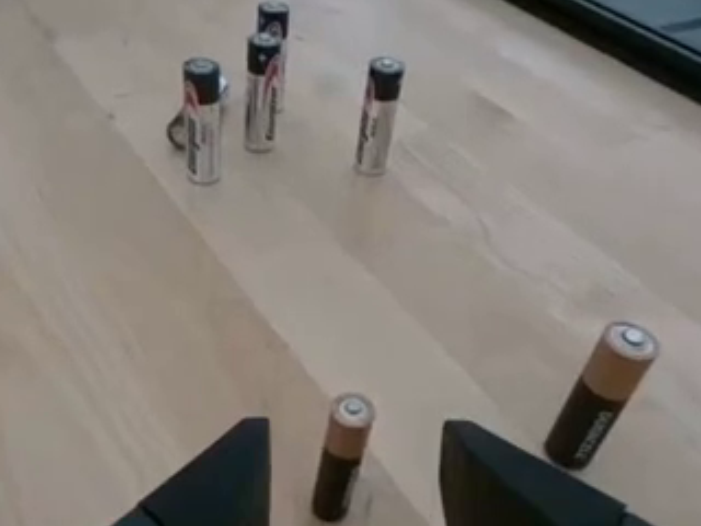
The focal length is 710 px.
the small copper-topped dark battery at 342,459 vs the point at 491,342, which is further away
Looks like the point at 491,342.
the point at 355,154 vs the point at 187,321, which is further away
Looks like the point at 355,154.
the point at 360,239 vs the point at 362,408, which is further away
Looks like the point at 360,239.
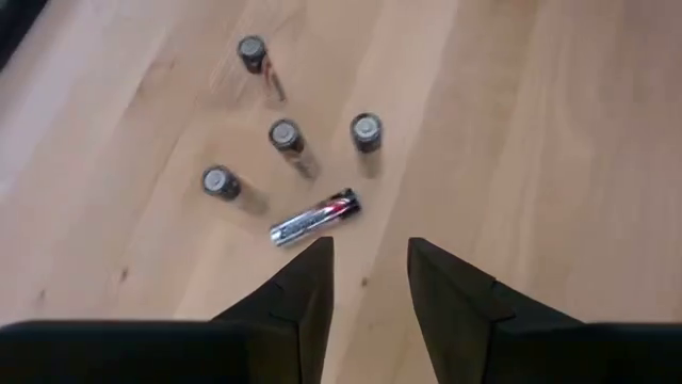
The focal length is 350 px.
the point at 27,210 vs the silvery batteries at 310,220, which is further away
Looks like the point at 27,210.
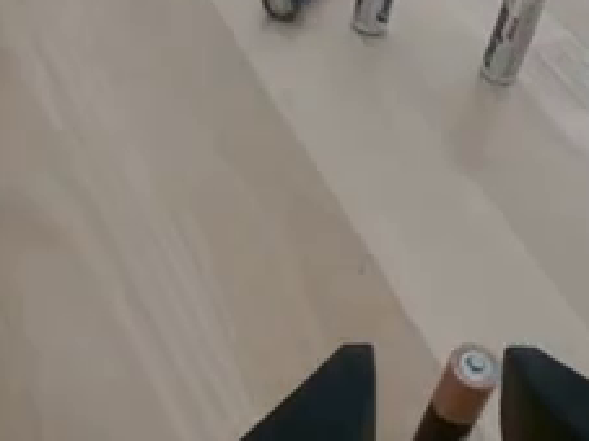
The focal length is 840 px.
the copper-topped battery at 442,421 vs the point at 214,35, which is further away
Looks like the point at 214,35.
